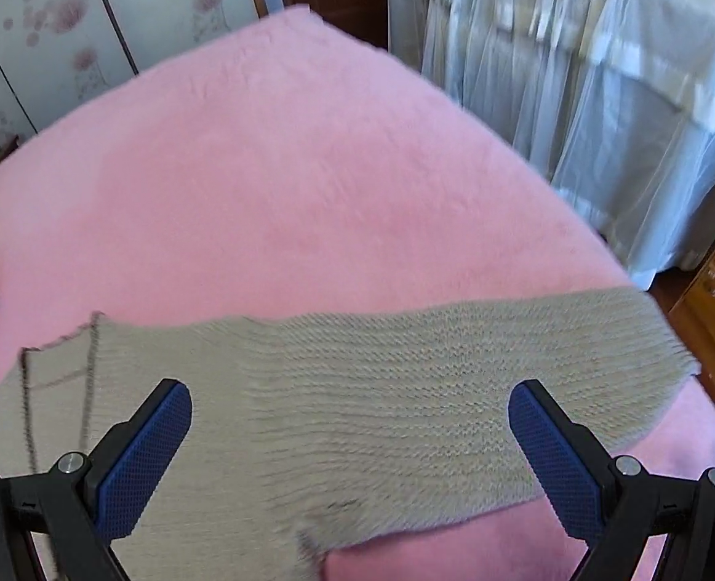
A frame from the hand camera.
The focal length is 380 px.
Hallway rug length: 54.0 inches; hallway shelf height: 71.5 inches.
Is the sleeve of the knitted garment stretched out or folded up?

stretched out

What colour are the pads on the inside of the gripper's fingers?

blue

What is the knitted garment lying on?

a bed

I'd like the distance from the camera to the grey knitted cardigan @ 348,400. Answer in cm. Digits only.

26.3

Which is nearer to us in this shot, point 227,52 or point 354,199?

point 354,199

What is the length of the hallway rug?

54.0 inches

